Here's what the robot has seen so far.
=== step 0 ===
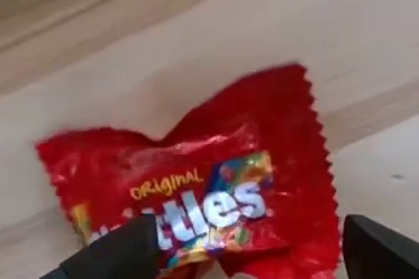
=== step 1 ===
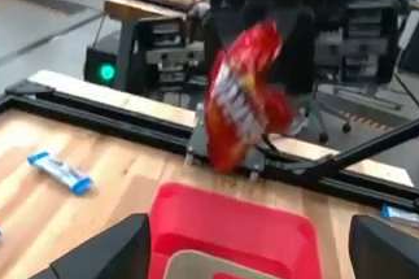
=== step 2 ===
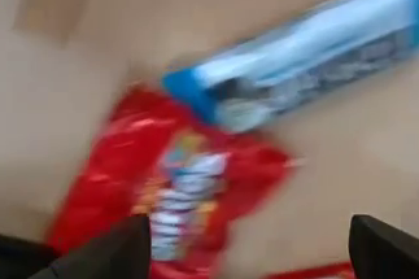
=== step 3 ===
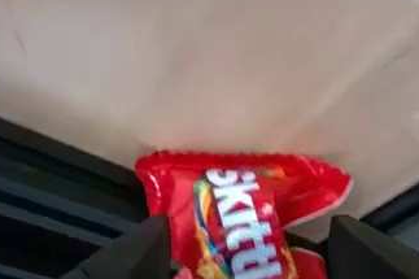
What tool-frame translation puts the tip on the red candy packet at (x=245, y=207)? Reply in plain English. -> Roughly 0.1 inches to the left, 0.0 inches up and 0.7 inches forward.
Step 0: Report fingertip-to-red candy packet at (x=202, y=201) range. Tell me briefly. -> approx 0.6 inches
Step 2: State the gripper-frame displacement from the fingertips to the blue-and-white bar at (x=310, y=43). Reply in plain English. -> Looks like 0.8 inches to the right, 1.8 inches up and 1.6 inches forward.
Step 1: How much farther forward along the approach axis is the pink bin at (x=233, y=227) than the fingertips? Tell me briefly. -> About 13.7 inches along the axis.
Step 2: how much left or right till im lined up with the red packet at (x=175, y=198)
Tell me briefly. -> Maybe 1.0 inches to the left.
